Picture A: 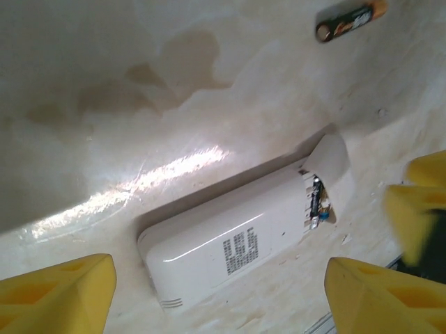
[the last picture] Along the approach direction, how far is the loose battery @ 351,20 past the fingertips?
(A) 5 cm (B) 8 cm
B
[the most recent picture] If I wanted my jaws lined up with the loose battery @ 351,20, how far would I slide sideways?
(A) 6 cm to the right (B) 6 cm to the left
A
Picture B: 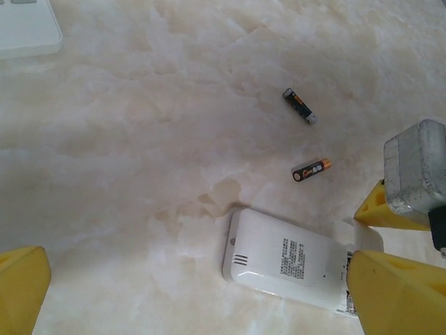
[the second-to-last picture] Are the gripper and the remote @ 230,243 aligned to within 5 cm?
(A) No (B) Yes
B
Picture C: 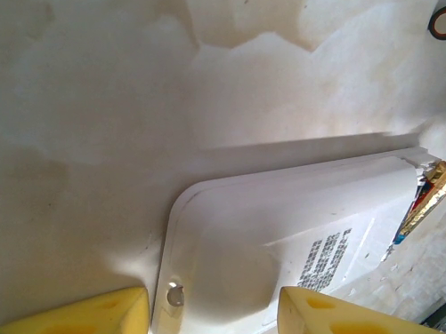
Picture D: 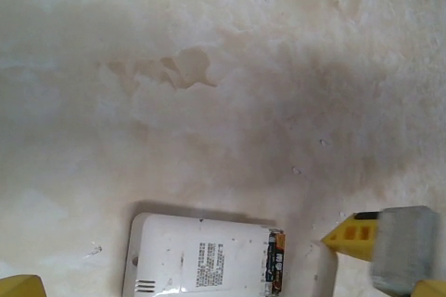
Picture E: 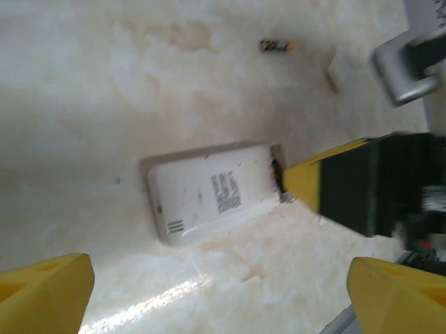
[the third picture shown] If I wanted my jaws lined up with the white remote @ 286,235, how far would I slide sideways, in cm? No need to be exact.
2 cm to the right
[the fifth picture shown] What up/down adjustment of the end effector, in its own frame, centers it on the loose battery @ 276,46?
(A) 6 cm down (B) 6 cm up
B
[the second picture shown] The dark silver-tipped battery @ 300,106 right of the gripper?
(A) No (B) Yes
B
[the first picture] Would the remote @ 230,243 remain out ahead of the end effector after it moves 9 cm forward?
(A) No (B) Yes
A
